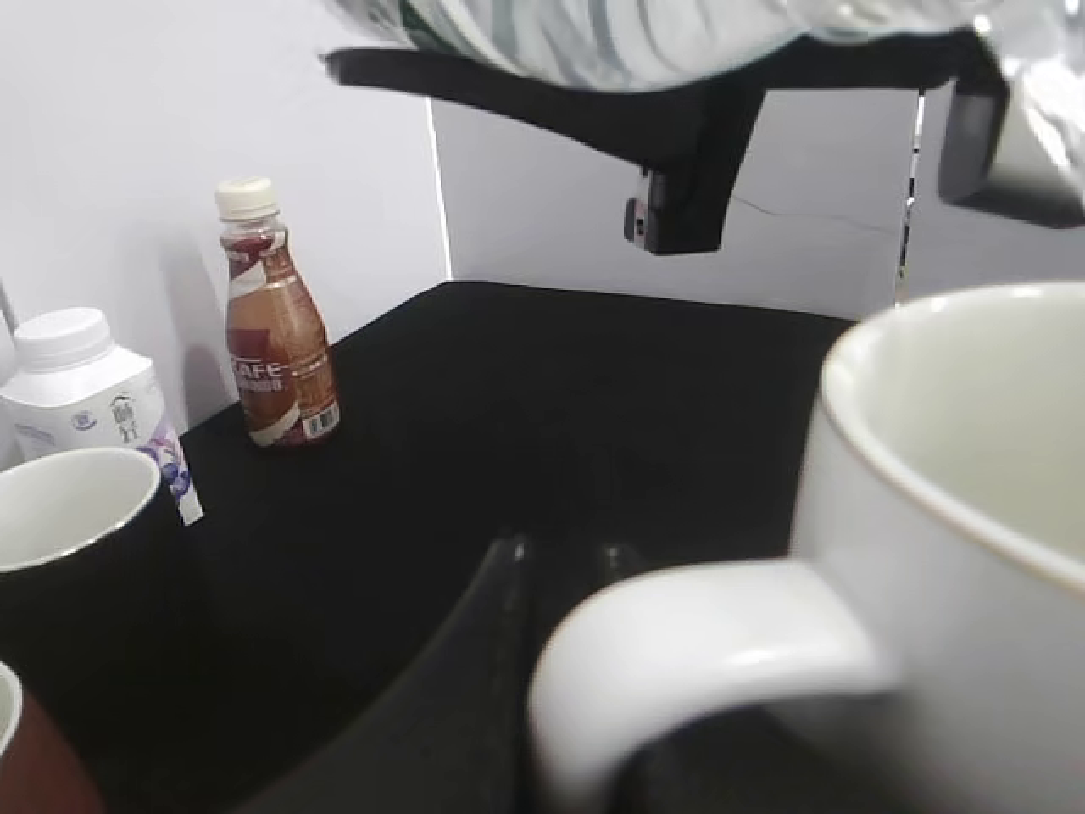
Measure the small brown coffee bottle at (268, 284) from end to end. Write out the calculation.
True size ≈ 15.9 cm
Edges: (251, 180), (294, 445)
Apparent size = √((294 − 251)² + (445 − 180)²) = 268 px
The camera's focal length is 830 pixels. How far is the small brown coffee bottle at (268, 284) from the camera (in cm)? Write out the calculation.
Distance = focal length × true size / apparent size = 830 × 15.9 / 268 = 49.2 cm
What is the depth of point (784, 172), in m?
0.66
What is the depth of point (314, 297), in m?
0.66
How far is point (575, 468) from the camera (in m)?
0.48
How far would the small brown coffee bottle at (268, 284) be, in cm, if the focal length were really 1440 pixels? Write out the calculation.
Distance = focal length × true size / apparent size = 1440 × 15.9 / 268 = 85.4 cm
